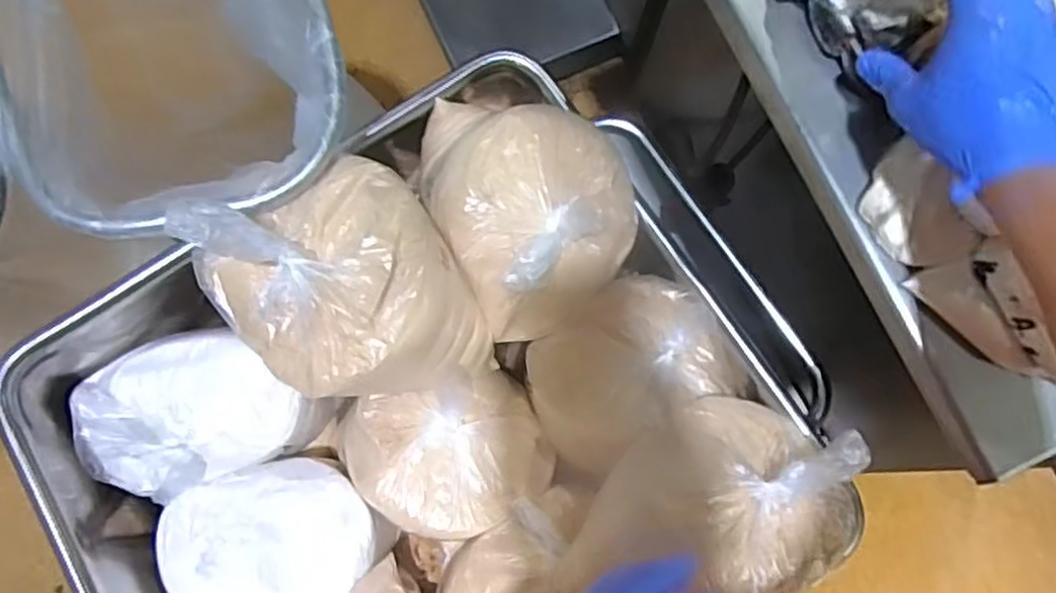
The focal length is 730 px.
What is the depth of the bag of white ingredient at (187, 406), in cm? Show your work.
Edge pixels: (113, 486), (331, 400)
Real size ≈ 28.1 cm
Size in the image = √((331 - 113)² + (486 - 400)²) = 234 px
Depth = focal length × real size / size in the image = 730 × 28.1 / 234 = 87.7 cm
